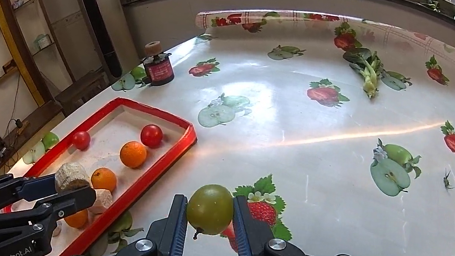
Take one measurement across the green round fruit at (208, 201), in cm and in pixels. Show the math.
Physical size ≈ 2.9 cm
Edge pixels: (206, 184), (213, 235)
Size in pixels = √((213 − 206)² + (235 − 184)²) = 51 px
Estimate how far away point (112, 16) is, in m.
1.646
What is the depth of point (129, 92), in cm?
48.0
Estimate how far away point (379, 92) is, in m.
0.324
